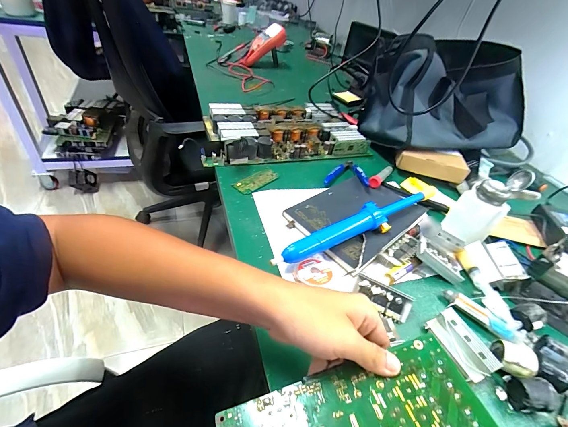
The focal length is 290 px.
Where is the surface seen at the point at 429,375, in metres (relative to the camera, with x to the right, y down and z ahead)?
(0.118, 0.132, 0.236)

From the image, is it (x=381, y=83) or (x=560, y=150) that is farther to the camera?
(x=560, y=150)

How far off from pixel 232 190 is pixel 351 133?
0.325m

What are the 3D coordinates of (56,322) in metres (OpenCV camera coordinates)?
(-0.797, 0.381, 1.012)

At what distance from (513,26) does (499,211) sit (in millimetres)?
440

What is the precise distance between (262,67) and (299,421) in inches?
41.31

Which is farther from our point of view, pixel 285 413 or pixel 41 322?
pixel 41 322

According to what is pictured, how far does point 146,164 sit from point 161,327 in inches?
23.23

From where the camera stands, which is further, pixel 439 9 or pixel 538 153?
pixel 538 153

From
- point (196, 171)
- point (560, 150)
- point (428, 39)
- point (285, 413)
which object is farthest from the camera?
point (196, 171)

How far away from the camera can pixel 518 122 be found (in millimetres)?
661

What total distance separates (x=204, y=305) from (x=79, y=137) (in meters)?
1.514

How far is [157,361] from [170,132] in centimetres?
62.1

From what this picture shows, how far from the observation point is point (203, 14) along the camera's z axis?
1678mm

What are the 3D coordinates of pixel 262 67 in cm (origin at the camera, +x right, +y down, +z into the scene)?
(-7.4, -51.5, 101.7)

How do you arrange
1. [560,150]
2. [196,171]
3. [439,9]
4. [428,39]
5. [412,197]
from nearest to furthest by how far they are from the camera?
[412,197] → [428,39] → [439,9] → [560,150] → [196,171]

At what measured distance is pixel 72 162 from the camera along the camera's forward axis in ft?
4.815

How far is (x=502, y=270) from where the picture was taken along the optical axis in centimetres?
41.6

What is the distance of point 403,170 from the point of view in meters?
0.603

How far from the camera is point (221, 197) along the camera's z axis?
1.535 feet

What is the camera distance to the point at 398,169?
611 mm

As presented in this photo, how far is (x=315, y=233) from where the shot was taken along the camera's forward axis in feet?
1.258

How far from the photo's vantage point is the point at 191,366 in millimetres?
464
